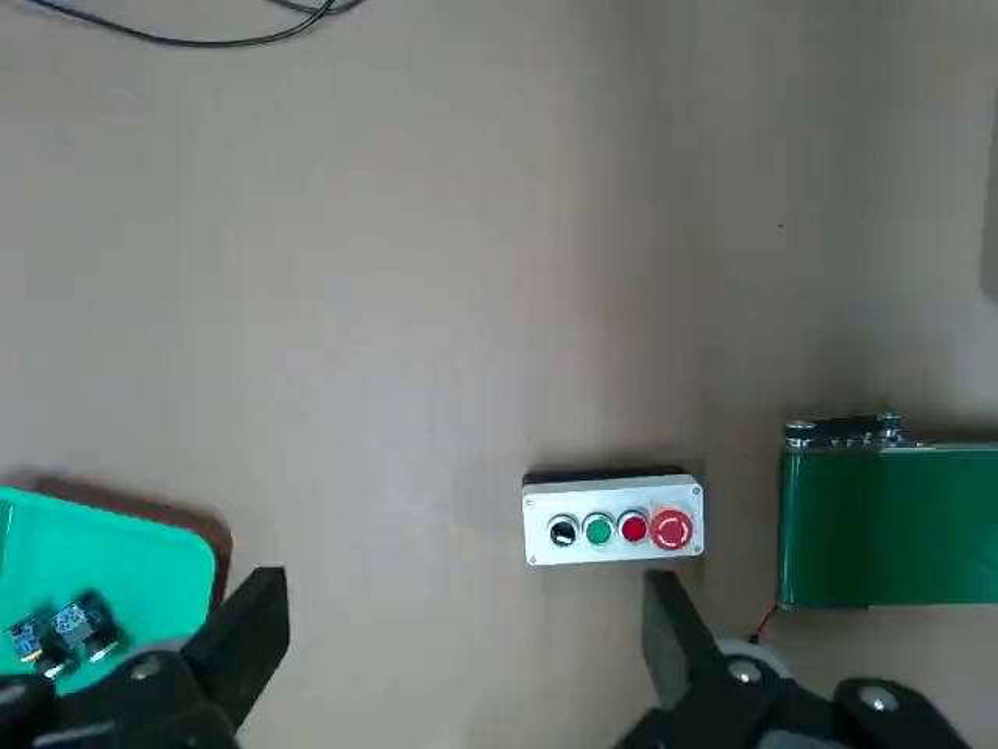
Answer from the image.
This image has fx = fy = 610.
[INFO] object width the control box seen at column 626, row 518: 0.077 m
[INFO] object length the control box seen at column 626, row 518: 0.168 m
[INFO] the control box seen at column 626, row 518 distance from viewpoint: 0.562 m
